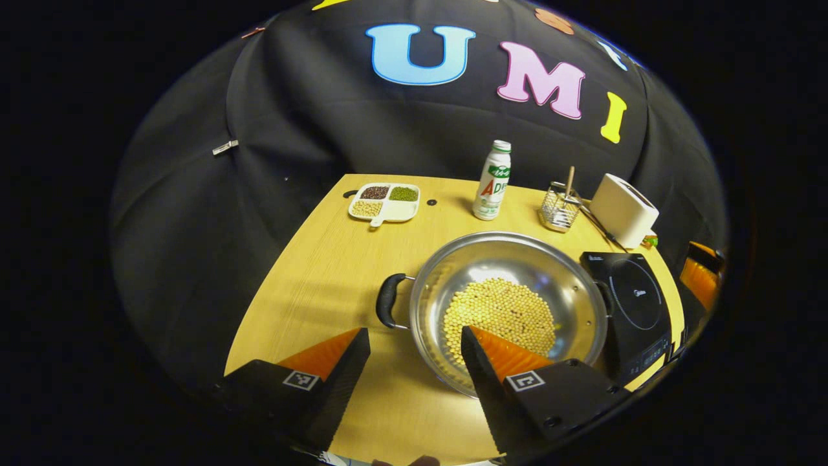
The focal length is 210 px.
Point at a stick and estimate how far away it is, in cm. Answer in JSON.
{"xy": [570, 179], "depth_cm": 42.9}
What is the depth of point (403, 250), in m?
0.386
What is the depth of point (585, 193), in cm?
69.4
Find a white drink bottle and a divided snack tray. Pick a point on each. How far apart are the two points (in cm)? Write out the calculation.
White drink bottle: pixel (492, 181), depth ~ 40.2 cm
Divided snack tray: pixel (385, 202), depth ~ 48.2 cm
Difference across the image ~ 23.8 cm
Depth difference = 48.2 - 40.2 = 8.0 cm
Total distance = sqrt(difference across the image**2 + depth difference**2) = sqrt(23.8**2 + 8.0**2) = 25.1 cm
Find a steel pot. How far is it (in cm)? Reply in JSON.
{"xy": [512, 305], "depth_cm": 29.1}
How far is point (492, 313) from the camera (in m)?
0.282
